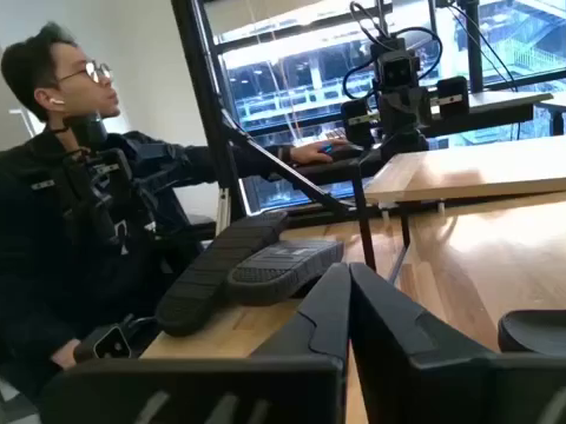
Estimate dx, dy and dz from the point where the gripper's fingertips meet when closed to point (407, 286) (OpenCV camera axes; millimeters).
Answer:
(138, 76, 364)

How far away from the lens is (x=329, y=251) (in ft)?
1.63

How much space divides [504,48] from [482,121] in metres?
3.16

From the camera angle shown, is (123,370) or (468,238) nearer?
(123,370)

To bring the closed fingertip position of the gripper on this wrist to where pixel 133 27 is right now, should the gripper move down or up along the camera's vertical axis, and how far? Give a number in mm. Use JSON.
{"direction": "up", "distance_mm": 1545}

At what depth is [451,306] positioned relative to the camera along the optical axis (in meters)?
0.41

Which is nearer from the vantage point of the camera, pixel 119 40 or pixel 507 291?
pixel 507 291

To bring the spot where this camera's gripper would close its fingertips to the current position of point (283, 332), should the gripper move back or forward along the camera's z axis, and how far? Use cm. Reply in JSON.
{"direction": "back", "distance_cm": 4.2}

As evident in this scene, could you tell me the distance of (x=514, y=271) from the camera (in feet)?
1.47

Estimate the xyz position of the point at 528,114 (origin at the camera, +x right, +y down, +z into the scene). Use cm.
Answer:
(65.6, -26.0, 96.9)

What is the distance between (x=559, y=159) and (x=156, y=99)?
135.43 inches

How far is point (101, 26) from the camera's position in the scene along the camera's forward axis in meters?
3.27

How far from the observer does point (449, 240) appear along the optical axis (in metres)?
0.57

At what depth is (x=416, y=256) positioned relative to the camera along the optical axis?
0.54 m

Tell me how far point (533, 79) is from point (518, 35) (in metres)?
0.43

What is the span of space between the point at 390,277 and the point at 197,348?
0.26 meters

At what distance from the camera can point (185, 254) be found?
0.85 meters

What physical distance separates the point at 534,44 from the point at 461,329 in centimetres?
402.8

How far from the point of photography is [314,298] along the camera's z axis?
0.08m

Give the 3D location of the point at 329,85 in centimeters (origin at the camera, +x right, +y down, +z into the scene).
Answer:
(43.9, -117.6, 354.3)

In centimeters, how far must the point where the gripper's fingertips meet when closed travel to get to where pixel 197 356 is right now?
37.1

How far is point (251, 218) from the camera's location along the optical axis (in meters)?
0.64

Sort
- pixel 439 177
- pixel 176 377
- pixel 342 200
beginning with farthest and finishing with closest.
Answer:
pixel 342 200
pixel 439 177
pixel 176 377

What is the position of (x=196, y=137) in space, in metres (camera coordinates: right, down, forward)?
(-0.752, -0.657, 3.446)

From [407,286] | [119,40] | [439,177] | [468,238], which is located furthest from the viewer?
[119,40]

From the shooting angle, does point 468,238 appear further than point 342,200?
No

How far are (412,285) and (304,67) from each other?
3440 mm
